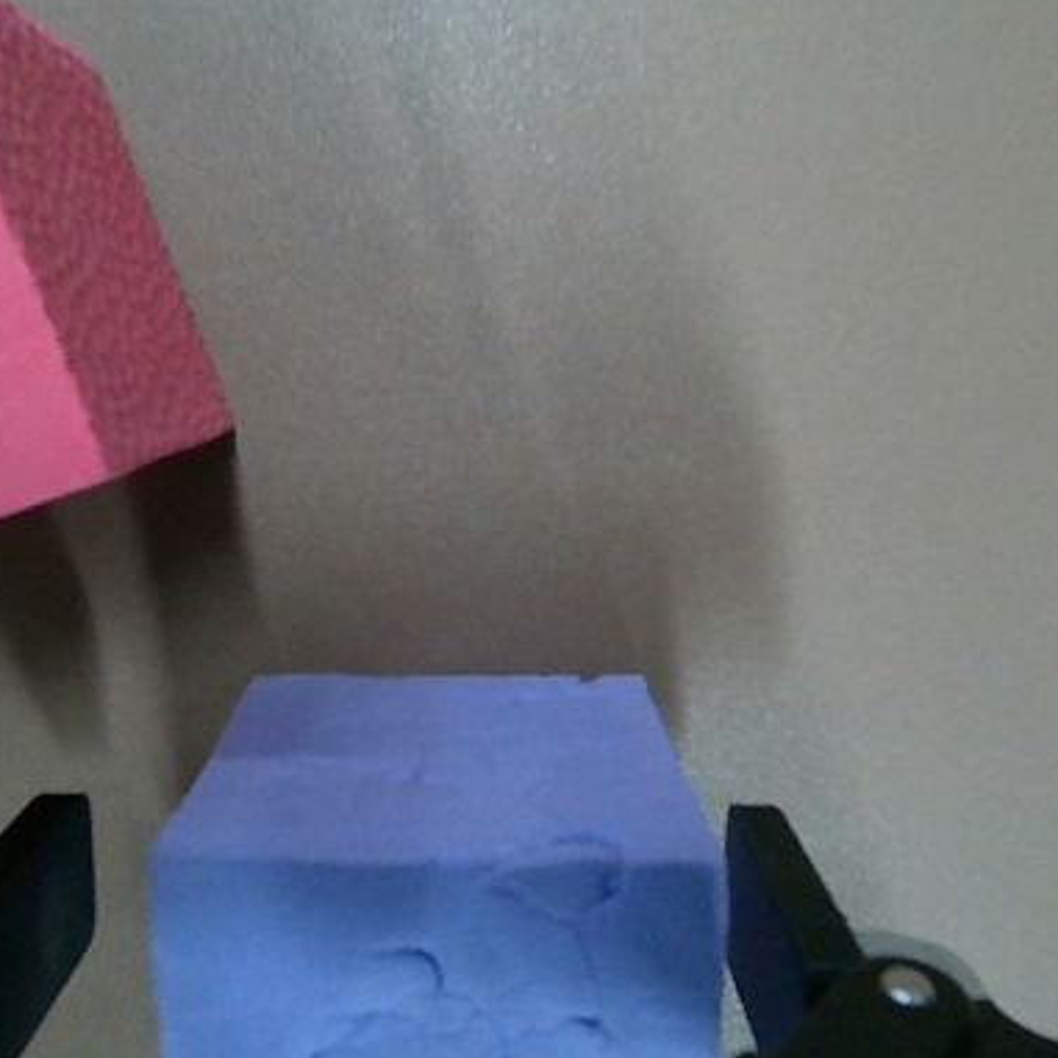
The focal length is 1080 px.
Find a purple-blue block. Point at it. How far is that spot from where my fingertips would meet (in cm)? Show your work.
Where the fingertips would meet: pixel (410, 860), depth ≈ 16.4 cm
Purple-blue block: pixel (434, 892), depth ≈ 11.4 cm
Ahead = object depth - fingertip depth = 11.4 - 16.4 = -5.0 cm
Right of the fingertips ≈ 0.6 cm
Down from the fingertips ≈ -1.5 cm
Straight-line distance = √(ahead² + right² + down²) = √((-5.0)² + 0.6² + (-1.5)²) = 5.3 cm
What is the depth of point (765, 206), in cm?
16.5
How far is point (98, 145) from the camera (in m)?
0.146
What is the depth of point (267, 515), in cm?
16.9
